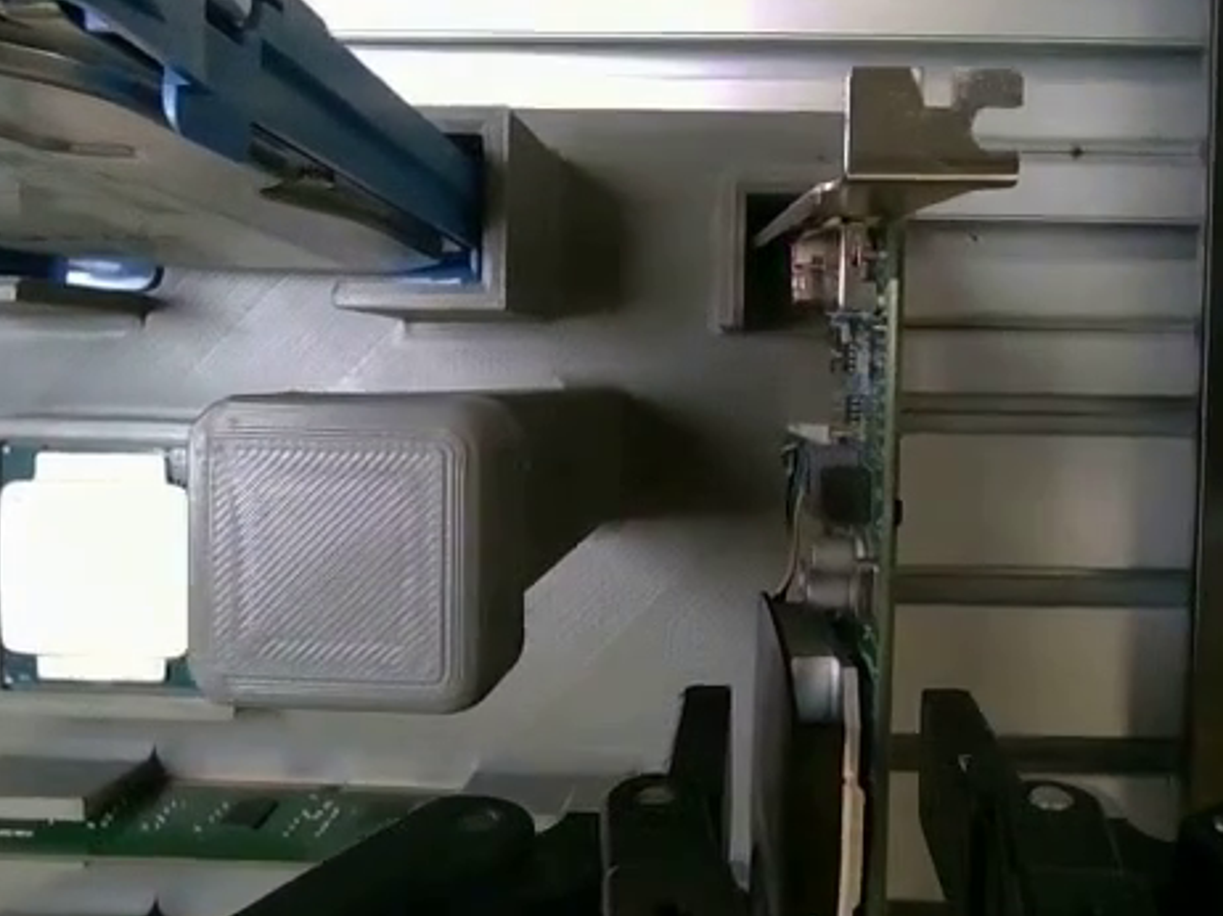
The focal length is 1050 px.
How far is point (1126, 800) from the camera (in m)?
0.24
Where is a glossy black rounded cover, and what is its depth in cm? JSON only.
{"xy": [816, 843], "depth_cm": 15.9}
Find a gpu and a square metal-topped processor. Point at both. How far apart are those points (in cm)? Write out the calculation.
Gpu: at (877, 440), depth ≈ 15.6 cm
Square metal-topped processor: at (91, 570), depth ≈ 22.3 cm
Offset in the image plane ≈ 16.3 cm
Depth offset = 22.3 − 15.6 = 6.7 cm
Distance = √(offset in the image plane² + depth offset²) = √(16.3² + 6.7²) = 17.6 cm
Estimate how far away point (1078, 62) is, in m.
0.23
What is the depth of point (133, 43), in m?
0.09
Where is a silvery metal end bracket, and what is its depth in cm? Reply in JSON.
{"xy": [927, 138], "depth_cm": 10.9}
